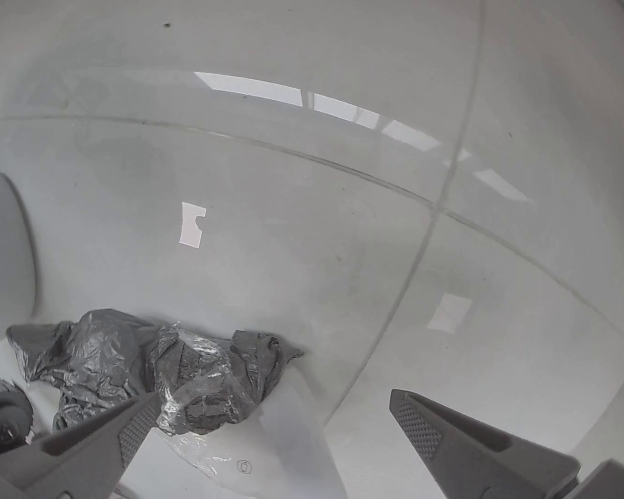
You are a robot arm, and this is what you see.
farther item, the spot at [141, 380] vs the spot at [369, 383] - The spot at [369, 383].
more distant: the spot at [409, 234] or the spot at [135, 379] - The spot at [409, 234].
the spot at [382, 169] depth from viewpoint - 12.9 centimetres.
distance camera to the spot at [100, 267] - 14.1 centimetres.
